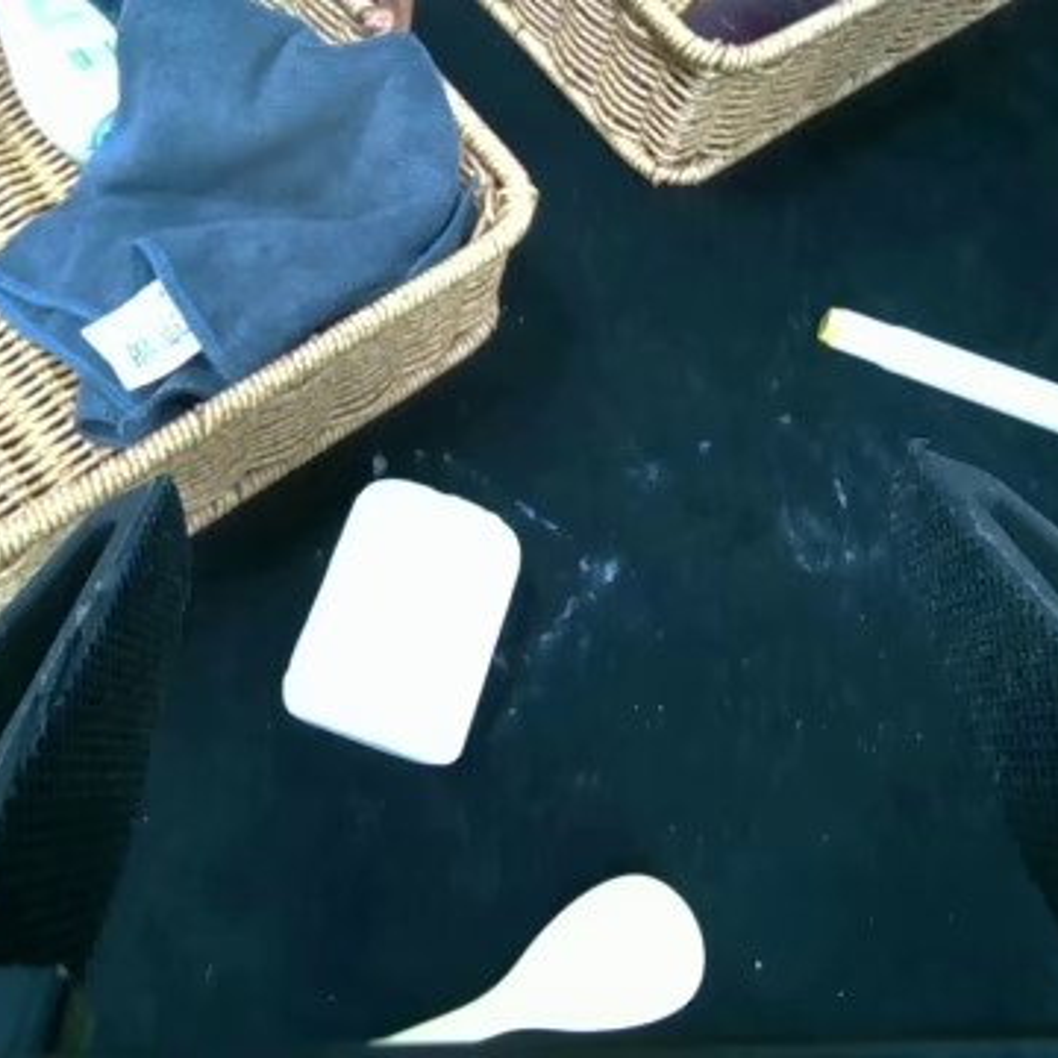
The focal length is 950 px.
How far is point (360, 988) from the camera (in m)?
0.280
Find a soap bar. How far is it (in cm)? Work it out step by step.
Position in the image: (392, 662)
Endpoints: (364, 741), (446, 496)
Apparent span = sqrt((446 - 364)^2 + (741 - 496)^2) = 258 px
Physical span: about 8.4 cm
Depth = focal length * physical span / apparent span = 950 * 8.4 / 258 = 30.9 cm
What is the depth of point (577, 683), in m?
0.325
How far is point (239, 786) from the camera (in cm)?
29.7
